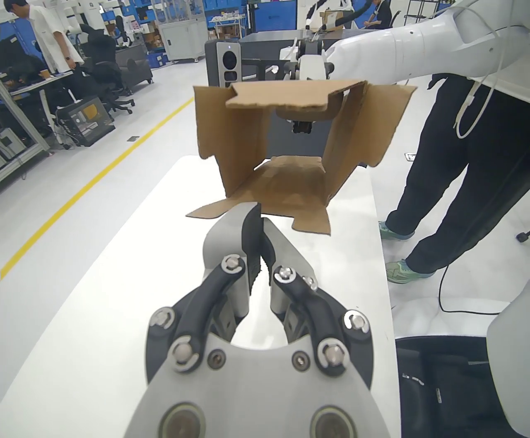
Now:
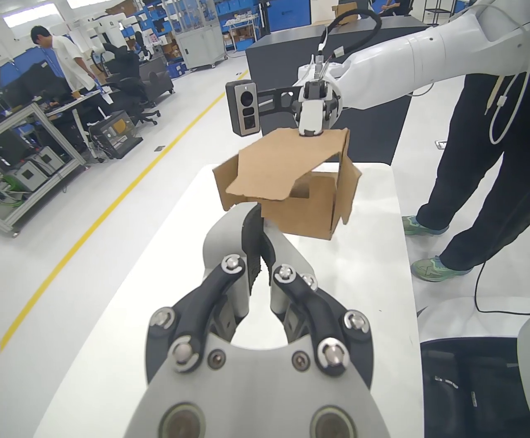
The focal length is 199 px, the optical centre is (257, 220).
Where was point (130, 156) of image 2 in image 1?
[100, 145]
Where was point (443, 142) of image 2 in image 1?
[412, 155]
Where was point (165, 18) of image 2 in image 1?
[149, 6]
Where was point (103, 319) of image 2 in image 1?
[58, 318]
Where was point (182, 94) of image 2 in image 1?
[162, 85]
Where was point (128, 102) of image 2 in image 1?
[101, 88]
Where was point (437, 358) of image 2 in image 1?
[404, 356]
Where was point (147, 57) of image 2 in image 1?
[127, 43]
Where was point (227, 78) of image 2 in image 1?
hidden
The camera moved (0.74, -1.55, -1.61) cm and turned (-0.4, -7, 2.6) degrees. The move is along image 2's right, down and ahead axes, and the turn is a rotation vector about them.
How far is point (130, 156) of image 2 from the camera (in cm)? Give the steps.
Match in image 1: (100, 145)
Lens distortion: too large to triangulate
Depth ≈ 248.8 cm
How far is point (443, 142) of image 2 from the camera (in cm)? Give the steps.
Match in image 1: (412, 155)
Lens distortion: too large to triangulate
Depth ≈ 154.6 cm
